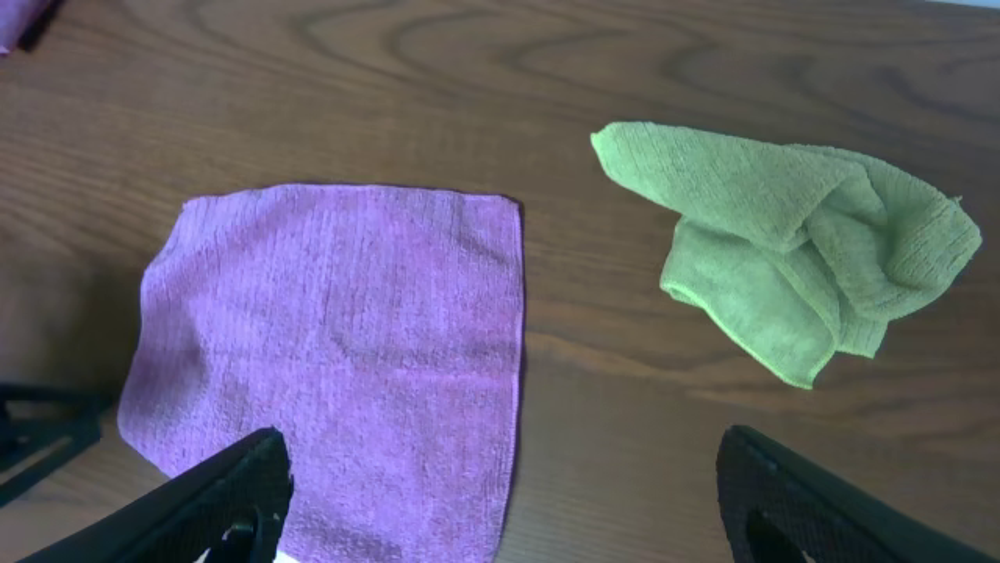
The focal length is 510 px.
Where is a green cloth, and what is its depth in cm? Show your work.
Location: (824, 243)
Edges: (648, 123), (901, 315)
Apparent span = √((901 - 648)² + (315 - 123)²) = 318 px
Real span ≈ 20.9 cm
Depth = focal length × real span / apparent span = 510 × 20.9 / 318 = 33.5 cm
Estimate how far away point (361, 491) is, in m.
0.37
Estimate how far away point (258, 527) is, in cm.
8.5
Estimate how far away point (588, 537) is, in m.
0.35
